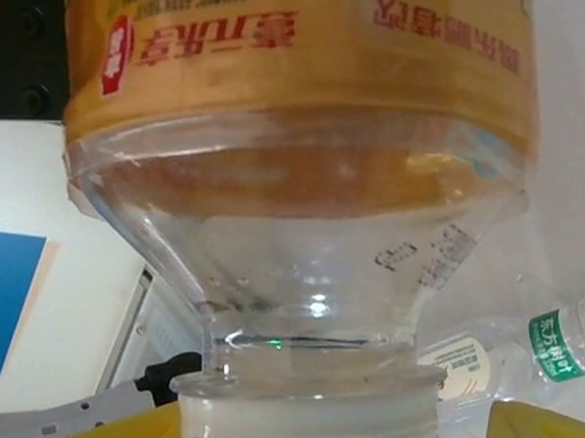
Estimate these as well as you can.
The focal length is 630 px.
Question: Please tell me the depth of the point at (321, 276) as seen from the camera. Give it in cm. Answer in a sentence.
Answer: Measured from the camera, the point at (321, 276) is 7.1 cm away.

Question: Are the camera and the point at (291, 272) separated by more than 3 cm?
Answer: Yes.

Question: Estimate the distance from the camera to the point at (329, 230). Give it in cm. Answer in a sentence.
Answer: The estimated depth of the point at (329, 230) from the camera is 6.8 cm.

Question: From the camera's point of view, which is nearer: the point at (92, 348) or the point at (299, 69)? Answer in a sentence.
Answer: Depth-wise, of the point at (92, 348) and the point at (299, 69), the nearer is the point at (299, 69).

